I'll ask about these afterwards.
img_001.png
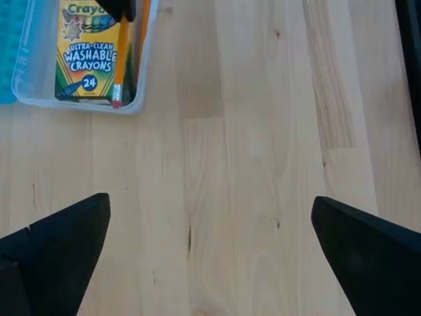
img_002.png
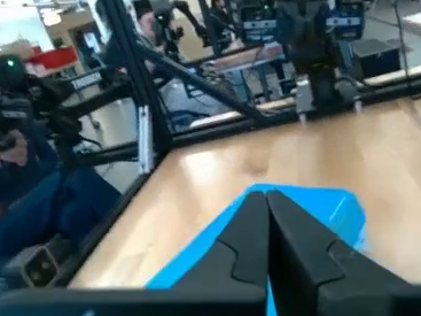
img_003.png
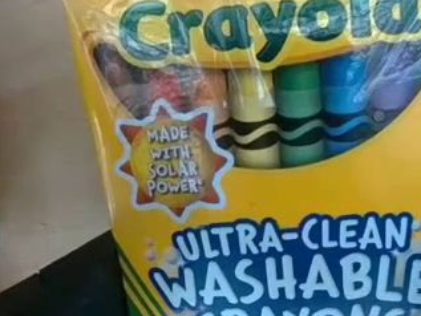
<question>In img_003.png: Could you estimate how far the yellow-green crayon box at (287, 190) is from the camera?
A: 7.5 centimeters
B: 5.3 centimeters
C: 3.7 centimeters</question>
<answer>A</answer>
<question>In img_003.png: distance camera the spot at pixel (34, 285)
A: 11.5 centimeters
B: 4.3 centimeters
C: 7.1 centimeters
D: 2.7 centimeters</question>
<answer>C</answer>
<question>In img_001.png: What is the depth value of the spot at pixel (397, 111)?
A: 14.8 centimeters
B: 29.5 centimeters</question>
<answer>B</answer>
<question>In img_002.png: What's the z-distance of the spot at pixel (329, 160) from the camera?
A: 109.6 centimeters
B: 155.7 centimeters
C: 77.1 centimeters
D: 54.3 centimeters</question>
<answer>D</answer>
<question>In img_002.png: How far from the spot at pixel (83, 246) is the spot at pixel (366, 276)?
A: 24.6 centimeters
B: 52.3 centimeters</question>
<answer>B</answer>
